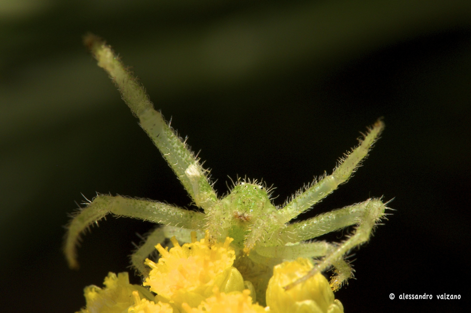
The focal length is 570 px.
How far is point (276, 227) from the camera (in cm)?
2.5
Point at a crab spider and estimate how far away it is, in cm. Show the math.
Pixel: (236, 206)
Edge pixels: (95, 197), (363, 242)
Span in pixels = √((363 − 95)² + (242 − 197)²) = 272 px
Actual span ≈ 1.2 cm
Depth = focal length × actual span ÷ span in pixels = 570 × 1.2 ÷ 272 = 2.5 cm
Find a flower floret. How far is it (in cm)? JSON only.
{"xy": [193, 272], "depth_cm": 2.3}
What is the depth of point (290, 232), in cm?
2.6
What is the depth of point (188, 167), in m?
0.03
